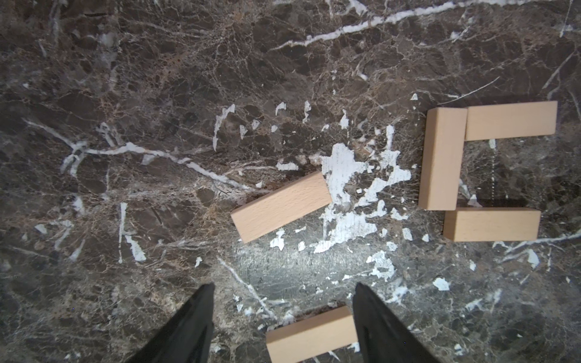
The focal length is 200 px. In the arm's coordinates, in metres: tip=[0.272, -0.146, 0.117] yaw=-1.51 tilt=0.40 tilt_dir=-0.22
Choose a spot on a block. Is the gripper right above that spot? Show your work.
Block: pixel (301, 197)
Spot straight below the gripper: (272, 231)
Error right in the picture ≈ 0.026 m
Error up in the picture ≈ 0.028 m
Picture right, in the arm's axes = (cos(yaw), sin(yaw)) = (cos(-1.51), sin(-1.51)) = (0.061, -0.998)
Picture up, in the arm's axes = (-sin(yaw), cos(yaw)) = (0.998, 0.061)
Move = error right * picture right + error up * picture up = 0.026 * (0.061, -0.998) + 0.028 * (0.998, 0.061) = (0.030, -0.024) m
Target = tip + move = (0.272, -0.146) + (0.030, -0.024) = (0.302, -0.170) m
Distance to move = sqrt(0.030^2 + (-0.024)^2) = 0.038 m
Lined up (within 0.02 m)? 0.038 >= 0.02, so no
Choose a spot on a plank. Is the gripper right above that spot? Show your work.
Plank: pixel (471, 224)
Spot straight below the gripper: (272, 231)
Error right in the picture ≈ 0.194 m
Error up in the picture ≈ 0.000 m
Picture right, in the arm's axes = (cos(yaw), sin(yaw)) = (cos(-1.51), sin(-1.51)) = (0.061, -0.998)
Picture up, in the arm's axes = (-sin(yaw), cos(yaw)) = (0.998, 0.061)
Move = error right * picture right + error up * picture up = 0.194 * (0.061, -0.998) + 0.000 * (0.998, 0.061) = (0.012, -0.194) m
Target = tip + move = (0.272, -0.146) + (0.012, -0.194) = (0.284, -0.340) m
Distance to move = sqrt(0.012^2 + (-0.194)^2) = 0.194 m
Lined up (within 0.02 m)? 0.194 >= 0.02, so no
